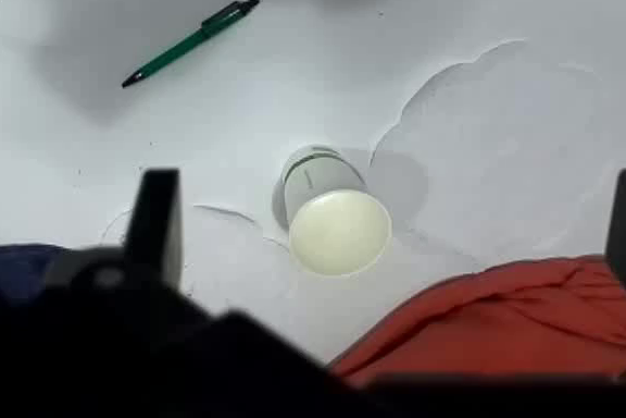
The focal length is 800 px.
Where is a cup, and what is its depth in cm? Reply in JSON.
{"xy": [340, 219], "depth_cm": 66.1}
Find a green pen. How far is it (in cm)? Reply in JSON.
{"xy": [239, 7], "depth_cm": 68.8}
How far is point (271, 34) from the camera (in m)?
0.710
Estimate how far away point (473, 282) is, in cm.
84.9
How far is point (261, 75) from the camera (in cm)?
72.6
